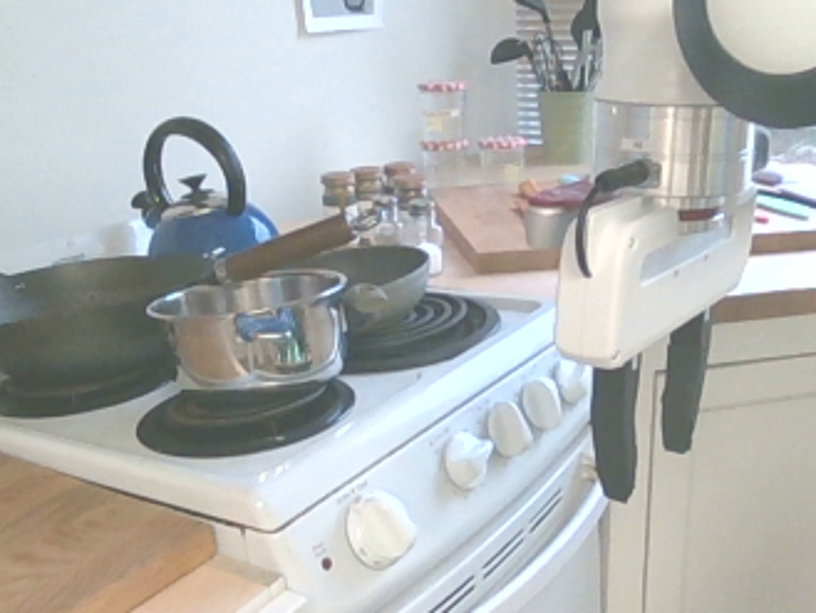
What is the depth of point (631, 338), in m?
0.505
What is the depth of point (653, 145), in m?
0.501
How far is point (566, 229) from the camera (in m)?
0.490
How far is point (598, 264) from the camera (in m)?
0.480
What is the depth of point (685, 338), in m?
0.615
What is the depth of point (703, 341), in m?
0.617
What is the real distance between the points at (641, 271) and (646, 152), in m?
0.062
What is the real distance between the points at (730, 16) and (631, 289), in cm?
14.7
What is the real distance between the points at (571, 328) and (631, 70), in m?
0.136
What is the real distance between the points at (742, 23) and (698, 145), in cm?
12.0
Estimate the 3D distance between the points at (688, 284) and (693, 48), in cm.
16.7
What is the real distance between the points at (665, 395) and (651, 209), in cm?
17.3
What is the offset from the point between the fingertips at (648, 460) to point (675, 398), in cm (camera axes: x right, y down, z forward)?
2.2, -3.9, 2.0
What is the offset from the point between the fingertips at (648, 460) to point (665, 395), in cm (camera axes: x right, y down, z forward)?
1.6, -4.1, 2.4
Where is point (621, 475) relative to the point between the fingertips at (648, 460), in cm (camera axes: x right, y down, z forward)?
-2.5, 0.6, -4.4
